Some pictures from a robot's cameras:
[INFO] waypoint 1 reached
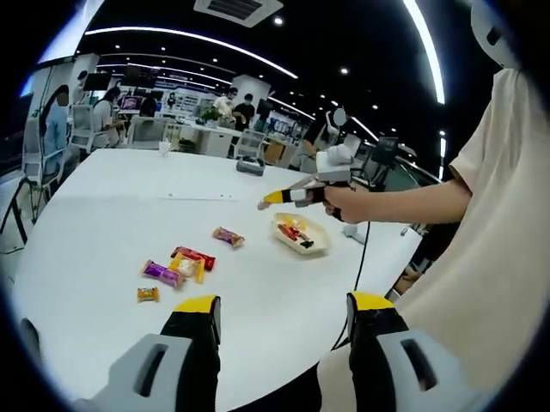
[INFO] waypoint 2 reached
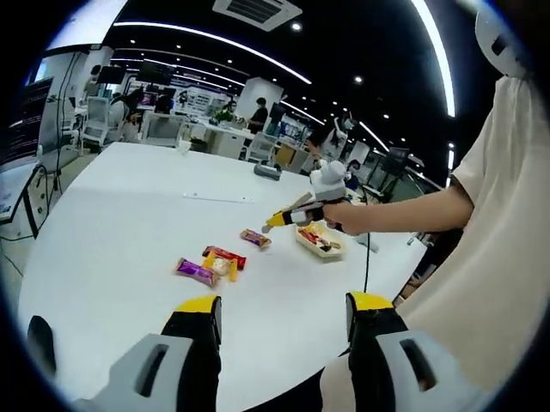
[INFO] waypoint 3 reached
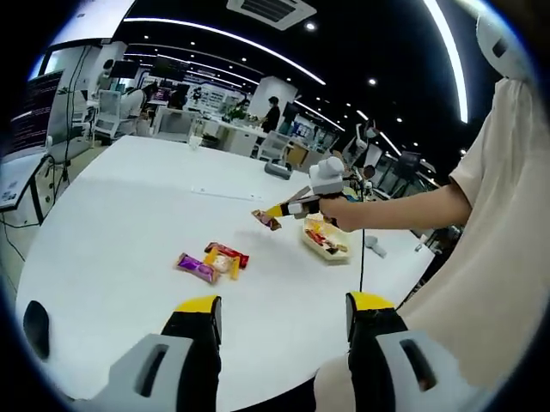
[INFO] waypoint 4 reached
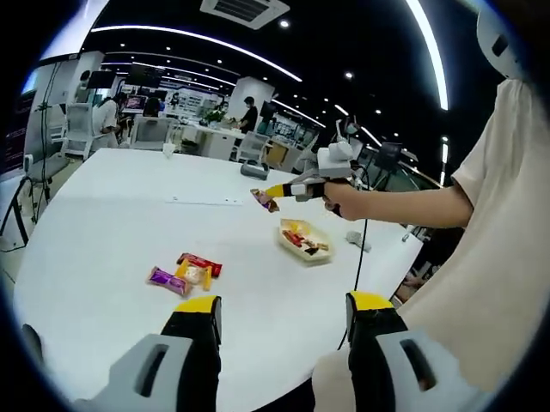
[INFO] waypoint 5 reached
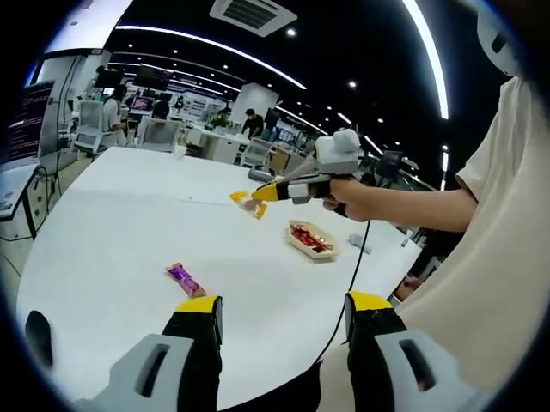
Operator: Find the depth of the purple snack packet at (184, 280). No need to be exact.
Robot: 28 cm.
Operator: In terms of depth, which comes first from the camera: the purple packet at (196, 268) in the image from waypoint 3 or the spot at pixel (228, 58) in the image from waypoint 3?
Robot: The purple packet at (196, 268) in the image from waypoint 3.
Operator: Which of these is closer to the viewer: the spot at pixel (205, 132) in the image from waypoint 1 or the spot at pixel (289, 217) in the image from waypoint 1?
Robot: The spot at pixel (289, 217) in the image from waypoint 1.
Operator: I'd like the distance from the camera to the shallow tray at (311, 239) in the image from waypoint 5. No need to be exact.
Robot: 63 cm.
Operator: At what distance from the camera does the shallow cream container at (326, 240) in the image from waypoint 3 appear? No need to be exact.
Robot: 61 cm.
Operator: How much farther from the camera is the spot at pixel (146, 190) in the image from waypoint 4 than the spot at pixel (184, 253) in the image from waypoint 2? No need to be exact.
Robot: 16 cm.
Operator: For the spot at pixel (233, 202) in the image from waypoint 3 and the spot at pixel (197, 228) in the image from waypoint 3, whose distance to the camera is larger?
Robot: The spot at pixel (233, 202) in the image from waypoint 3.
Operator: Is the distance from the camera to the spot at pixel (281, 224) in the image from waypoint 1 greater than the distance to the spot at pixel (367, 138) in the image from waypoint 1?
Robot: Nope.
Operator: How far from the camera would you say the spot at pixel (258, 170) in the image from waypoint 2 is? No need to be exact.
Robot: 105 cm.
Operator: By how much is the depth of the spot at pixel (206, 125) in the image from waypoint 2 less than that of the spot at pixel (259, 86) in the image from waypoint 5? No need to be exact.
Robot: 231 cm.
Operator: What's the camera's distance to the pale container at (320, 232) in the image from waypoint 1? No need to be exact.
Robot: 65 cm.
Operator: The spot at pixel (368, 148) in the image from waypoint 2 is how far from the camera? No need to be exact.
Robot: 524 cm.
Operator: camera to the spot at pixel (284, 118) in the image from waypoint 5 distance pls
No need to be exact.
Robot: 536 cm.
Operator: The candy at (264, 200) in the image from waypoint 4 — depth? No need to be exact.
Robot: 40 cm.
